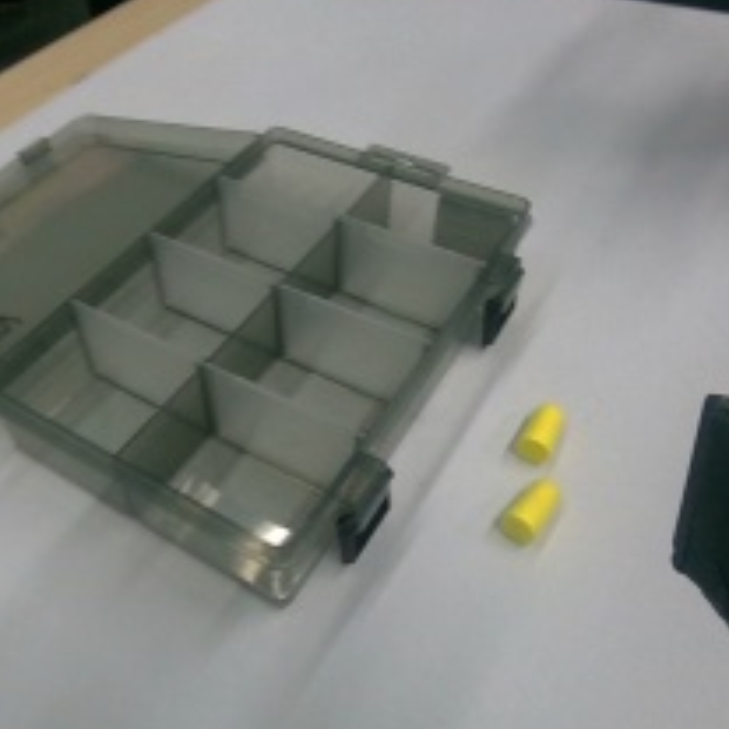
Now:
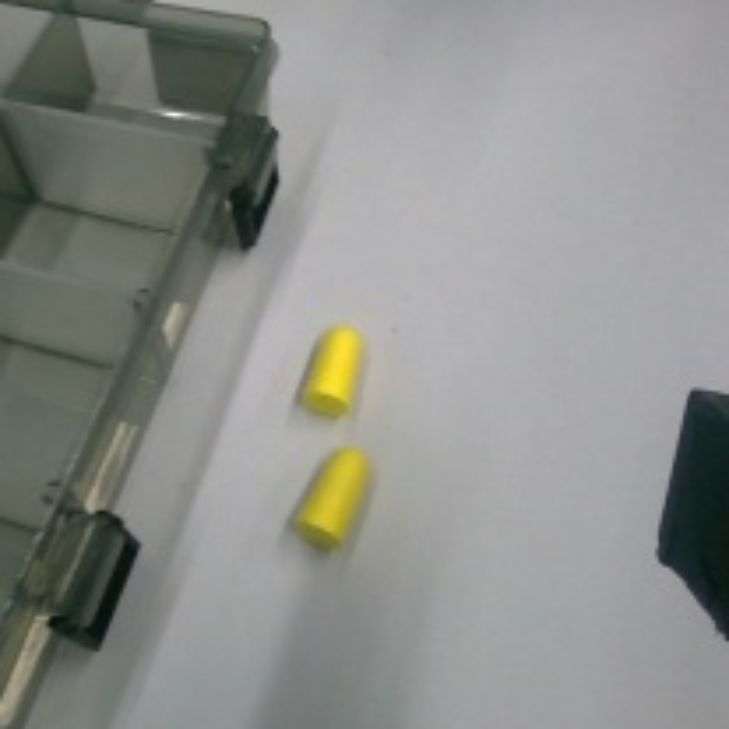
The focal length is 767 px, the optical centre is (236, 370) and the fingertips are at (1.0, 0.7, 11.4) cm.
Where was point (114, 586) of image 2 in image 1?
[376, 518]
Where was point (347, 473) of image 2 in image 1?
[545, 494]
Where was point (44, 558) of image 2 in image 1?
[347, 473]
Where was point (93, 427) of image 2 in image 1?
[383, 410]
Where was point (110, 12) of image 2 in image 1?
[417, 178]
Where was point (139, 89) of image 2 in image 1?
[419, 234]
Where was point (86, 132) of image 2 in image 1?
[395, 245]
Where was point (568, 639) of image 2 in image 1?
[702, 647]
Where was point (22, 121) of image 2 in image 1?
[354, 232]
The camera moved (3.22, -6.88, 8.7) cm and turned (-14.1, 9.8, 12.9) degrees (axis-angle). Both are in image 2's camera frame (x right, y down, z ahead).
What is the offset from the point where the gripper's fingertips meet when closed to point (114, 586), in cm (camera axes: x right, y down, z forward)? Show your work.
Same point in image 1: (376, 518)
Lens distortion: small
With the camera's turn undone = (376, 518) rotated by (14.1, -9.8, -12.9) degrees = (250, 308)
Disparity in y = 308 - 586 = -278 px
Pixels from centre = 308 - 370 = -62 px
Depth = (focal length * move down - pixels from centre * move ahead) / disparity = (767 * (-6.88) - (-62) * 8.7) / (-278) = (-5276.96 - (-539.4)) / (-278) = -4737.56 / (-278) = 17.0 cm
Right of the camera = (x - centre x) * depth / focal length = (114 - 236) * 17.0 / 767 = -2.7 cm
Down from the camera = (y - centre y) * depth / focal length = (586 - 370) * 17.0 / 767 = 4.8 cm
From the fingertips = (right, down, depth) - fingertips = (-2.7, 4.8, 17.0) - (1.0, 0.7, 11.4) = (-3.7, 4.1, 5.6) cm
Between the fingers? no
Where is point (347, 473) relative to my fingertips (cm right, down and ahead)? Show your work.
Same point in image 1: (545, 494)
Lens distortion: small
With the camera's turn undone = (545, 494) rotated by (14.1, -9.8, -12.9) degrees = (400, 250)
Disparity in y = 250 - 473 = -223 px
Pixels from centre = 250 - 370 = -120 px
Depth = (focal length * move down - pixels from centre * move ahead) / disparity = (767 * (-6.88) - (-120) * 8.7) / (-223) = (-5276.96 - (-1044)) / (-223) = -4232.96 / (-223) = 19.0 cm
Right of the camera = (x - centre x) * depth / focal length = (347 - 236) * 19.0 / 767 = 2.7 cm
Down from the camera = (y - centre y) * depth / focal length = (473 - 370) * 19.0 / 767 = 2.6 cm
From the fingertips = (right, down, depth) - fingertips = (2.7, 2.6, 19.0) - (1.0, 0.7, 11.4) = (1.7, 1.9, 7.6) cm
Between the fingers? no
